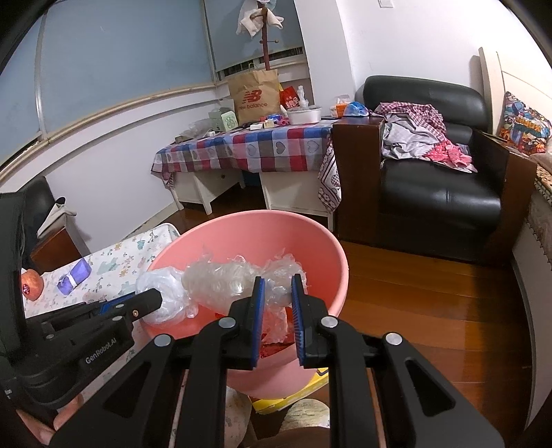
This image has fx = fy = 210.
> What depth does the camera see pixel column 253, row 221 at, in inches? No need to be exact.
12 in or so.
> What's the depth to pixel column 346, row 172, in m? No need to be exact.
Roughly 0.78 m from the viewpoint.
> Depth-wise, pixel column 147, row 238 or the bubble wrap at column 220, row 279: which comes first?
Going with the bubble wrap at column 220, row 279.
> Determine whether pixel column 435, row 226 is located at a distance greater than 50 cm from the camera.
Yes.
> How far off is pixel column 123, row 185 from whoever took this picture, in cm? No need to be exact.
Its depth is about 120 cm.
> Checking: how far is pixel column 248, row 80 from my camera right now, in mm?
Roughly 1108 mm from the viewpoint.
